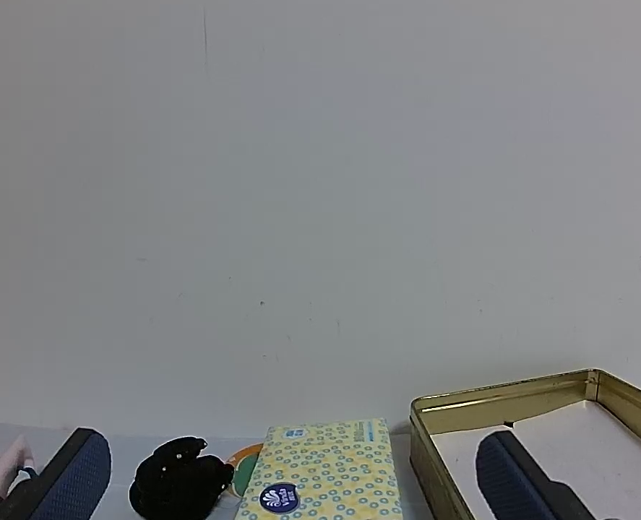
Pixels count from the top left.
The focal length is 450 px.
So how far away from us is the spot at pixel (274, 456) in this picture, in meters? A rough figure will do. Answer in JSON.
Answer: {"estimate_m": 0.25}
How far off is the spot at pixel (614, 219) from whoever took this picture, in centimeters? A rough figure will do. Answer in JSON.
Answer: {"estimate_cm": 33}
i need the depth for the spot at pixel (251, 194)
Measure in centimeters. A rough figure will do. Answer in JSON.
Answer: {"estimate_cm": 34}
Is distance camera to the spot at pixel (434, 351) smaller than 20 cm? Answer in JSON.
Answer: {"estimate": false}
